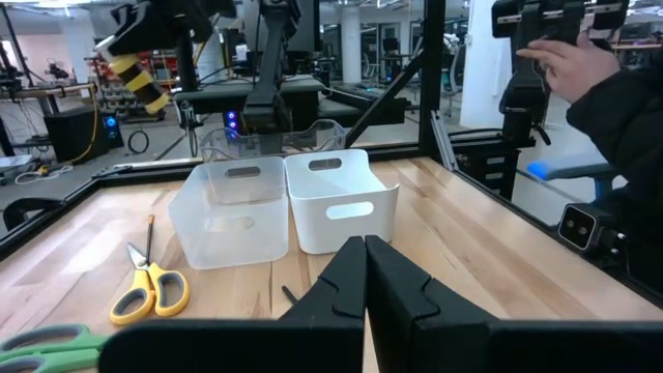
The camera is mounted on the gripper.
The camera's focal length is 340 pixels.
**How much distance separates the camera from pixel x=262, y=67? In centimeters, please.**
73.9 centimeters

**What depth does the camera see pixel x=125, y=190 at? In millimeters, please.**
693 millimeters

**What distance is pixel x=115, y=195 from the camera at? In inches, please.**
26.1 inches

